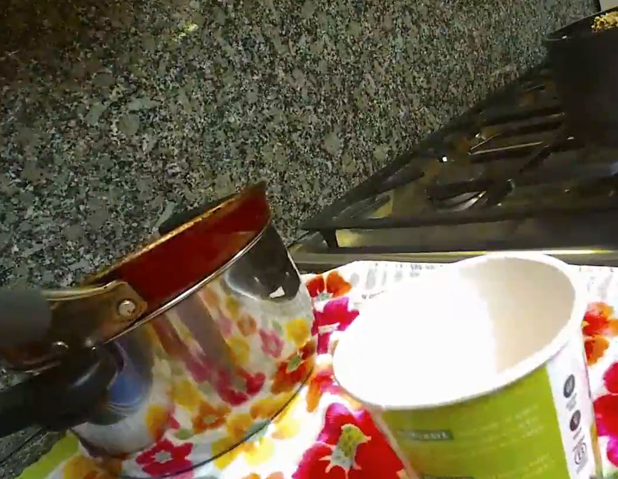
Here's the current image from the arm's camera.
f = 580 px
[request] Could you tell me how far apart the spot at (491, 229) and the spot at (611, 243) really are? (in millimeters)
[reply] Somewhere around 110 mm.
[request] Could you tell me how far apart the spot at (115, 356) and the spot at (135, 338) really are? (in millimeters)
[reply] Somewhere around 16 mm.
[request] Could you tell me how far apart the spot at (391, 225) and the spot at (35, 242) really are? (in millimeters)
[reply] Somewhere around 329 mm.
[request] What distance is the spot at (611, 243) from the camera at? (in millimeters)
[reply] Roughly 356 mm.
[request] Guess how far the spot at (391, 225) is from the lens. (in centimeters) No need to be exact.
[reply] Roughly 53 cm from the viewpoint.
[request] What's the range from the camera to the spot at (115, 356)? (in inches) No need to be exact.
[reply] The camera is 12 in from the spot at (115, 356).
